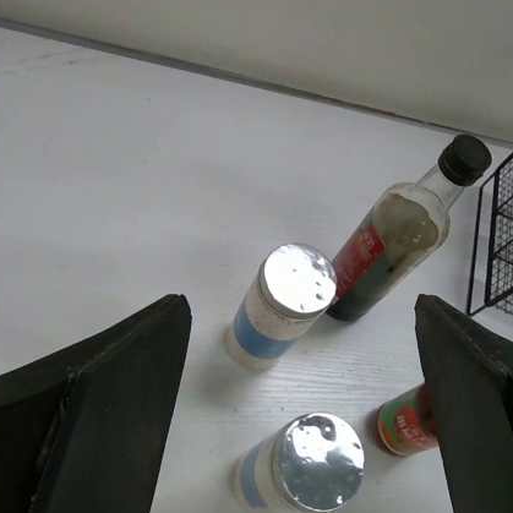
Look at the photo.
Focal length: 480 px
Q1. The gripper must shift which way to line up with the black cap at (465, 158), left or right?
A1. right

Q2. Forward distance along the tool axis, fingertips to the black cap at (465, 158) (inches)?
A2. 6.5 inches

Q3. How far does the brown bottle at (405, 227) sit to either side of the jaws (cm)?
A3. right 7.3 centimetres

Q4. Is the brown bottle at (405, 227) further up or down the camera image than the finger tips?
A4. up

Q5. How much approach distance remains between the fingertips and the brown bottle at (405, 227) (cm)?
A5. 17.0 centimetres

